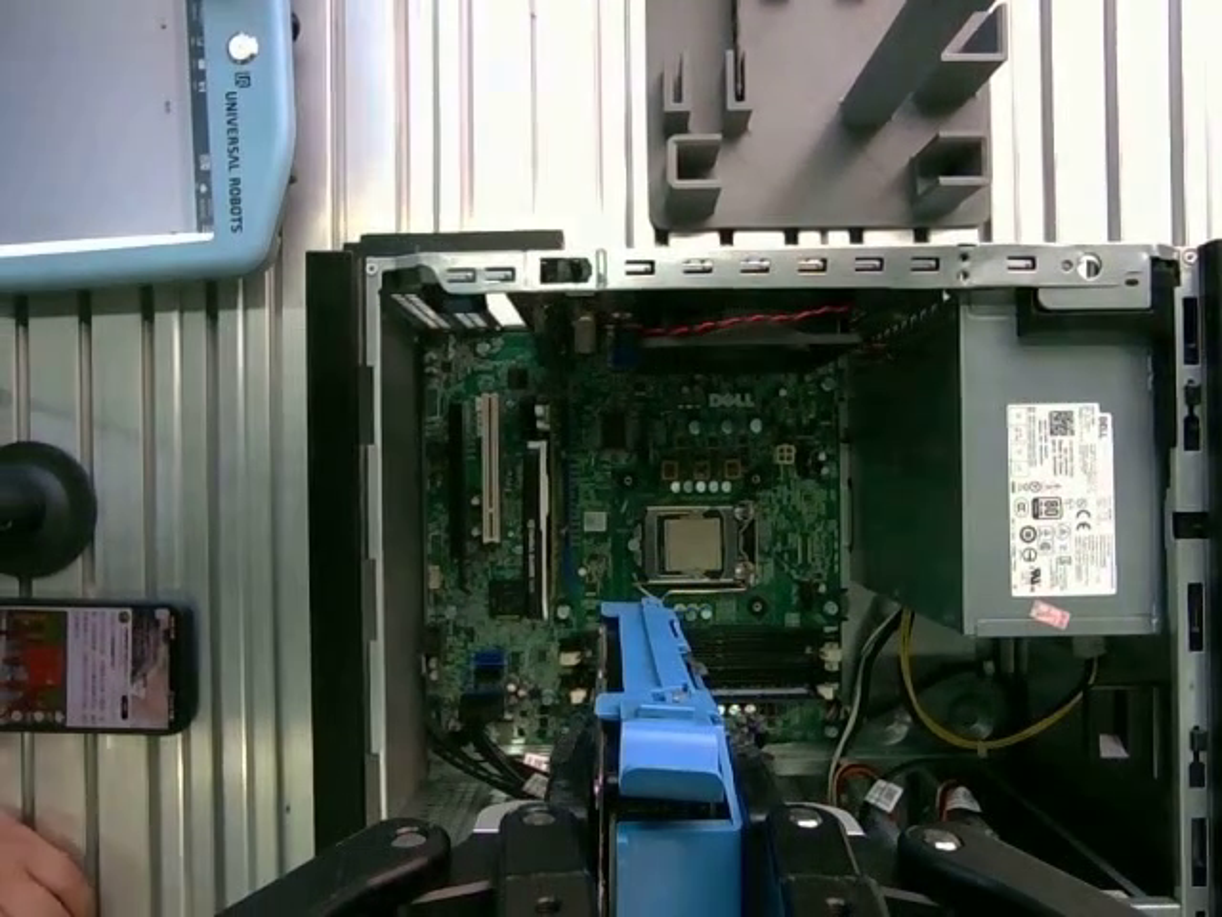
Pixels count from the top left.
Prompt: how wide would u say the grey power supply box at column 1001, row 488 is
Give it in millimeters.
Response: 154 millimeters

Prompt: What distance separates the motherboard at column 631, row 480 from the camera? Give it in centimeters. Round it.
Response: 44 centimeters

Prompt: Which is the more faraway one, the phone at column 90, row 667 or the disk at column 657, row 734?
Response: The phone

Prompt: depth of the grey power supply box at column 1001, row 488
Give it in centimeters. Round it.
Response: 30 centimeters

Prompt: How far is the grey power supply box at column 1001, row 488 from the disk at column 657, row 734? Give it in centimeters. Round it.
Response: 23 centimeters

